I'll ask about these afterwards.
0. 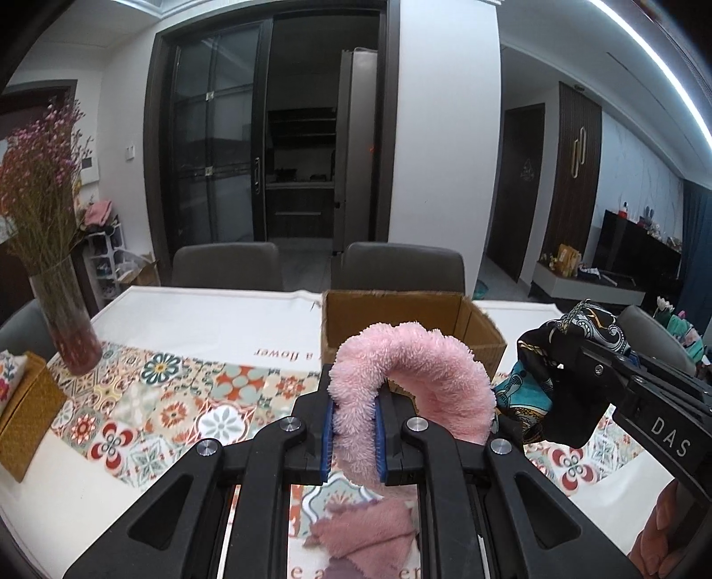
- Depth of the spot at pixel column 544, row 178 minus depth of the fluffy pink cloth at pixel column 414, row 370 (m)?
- About 1.96 m.
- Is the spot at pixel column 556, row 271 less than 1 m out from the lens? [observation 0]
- No.
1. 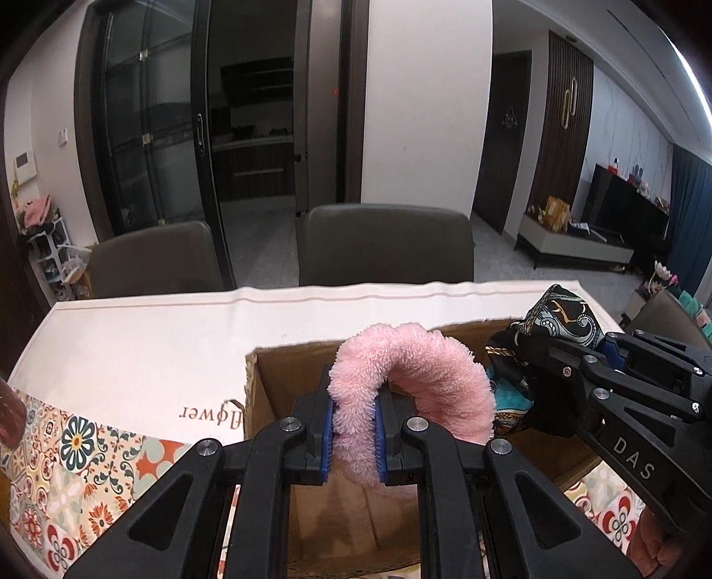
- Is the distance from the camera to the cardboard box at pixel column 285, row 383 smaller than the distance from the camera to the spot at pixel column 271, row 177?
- Yes.
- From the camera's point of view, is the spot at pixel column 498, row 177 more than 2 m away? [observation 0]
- Yes.
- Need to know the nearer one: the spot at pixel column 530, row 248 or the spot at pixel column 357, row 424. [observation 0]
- The spot at pixel column 357, row 424.
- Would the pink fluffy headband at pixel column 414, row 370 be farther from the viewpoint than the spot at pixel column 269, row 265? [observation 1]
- No.
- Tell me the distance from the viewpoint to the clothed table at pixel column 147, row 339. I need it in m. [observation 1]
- About 0.37 m.
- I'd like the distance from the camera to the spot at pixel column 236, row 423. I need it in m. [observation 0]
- About 0.36 m.
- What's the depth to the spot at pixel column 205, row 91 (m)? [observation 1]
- About 0.83 m.
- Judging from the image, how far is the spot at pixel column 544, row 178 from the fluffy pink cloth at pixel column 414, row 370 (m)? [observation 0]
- About 3.03 m.
